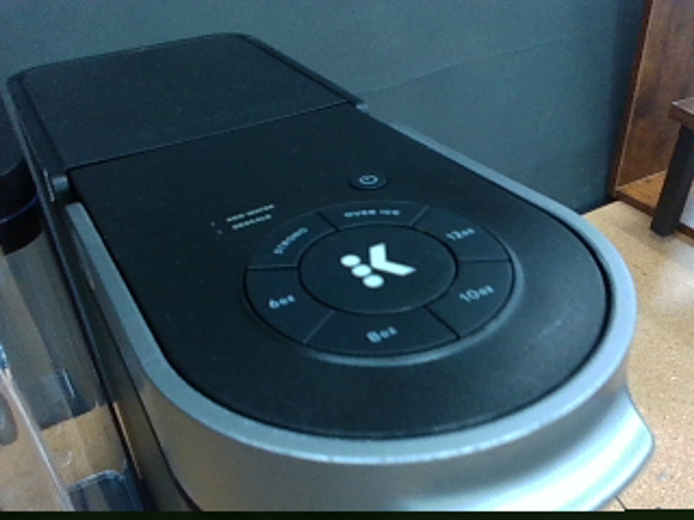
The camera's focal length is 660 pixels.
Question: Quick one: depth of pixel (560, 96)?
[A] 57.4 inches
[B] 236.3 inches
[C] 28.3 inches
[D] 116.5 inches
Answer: [C] 28.3 inches

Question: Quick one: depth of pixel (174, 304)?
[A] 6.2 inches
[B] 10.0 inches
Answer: [A] 6.2 inches

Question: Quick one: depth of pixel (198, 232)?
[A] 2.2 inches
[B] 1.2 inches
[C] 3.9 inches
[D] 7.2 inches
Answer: [D] 7.2 inches

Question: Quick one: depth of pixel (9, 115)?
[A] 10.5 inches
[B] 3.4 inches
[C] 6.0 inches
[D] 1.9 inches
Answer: [A] 10.5 inches

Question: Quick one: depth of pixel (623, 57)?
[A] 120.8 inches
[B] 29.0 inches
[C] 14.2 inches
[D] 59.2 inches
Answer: [B] 29.0 inches

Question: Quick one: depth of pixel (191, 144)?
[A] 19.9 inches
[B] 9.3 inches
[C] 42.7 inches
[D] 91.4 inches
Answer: [B] 9.3 inches

